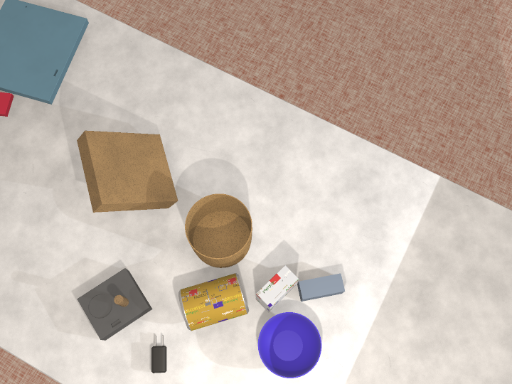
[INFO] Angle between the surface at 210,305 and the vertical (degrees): 76
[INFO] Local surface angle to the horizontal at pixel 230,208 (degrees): 88
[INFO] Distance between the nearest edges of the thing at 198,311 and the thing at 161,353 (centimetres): 4.8
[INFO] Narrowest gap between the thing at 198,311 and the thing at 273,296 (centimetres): 1.8
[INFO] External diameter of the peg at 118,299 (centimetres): 1.6
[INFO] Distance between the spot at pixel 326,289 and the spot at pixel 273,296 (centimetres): 11.1
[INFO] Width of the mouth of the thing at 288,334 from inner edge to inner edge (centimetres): 10.5
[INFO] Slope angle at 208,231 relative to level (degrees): 0
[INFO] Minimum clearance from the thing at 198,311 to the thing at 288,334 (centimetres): 3.6
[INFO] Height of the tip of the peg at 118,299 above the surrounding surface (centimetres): 4.2
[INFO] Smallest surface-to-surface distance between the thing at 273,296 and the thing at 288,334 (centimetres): 1.3
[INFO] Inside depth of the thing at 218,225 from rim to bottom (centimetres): 9.9
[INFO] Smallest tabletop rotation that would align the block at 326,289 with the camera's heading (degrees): 78
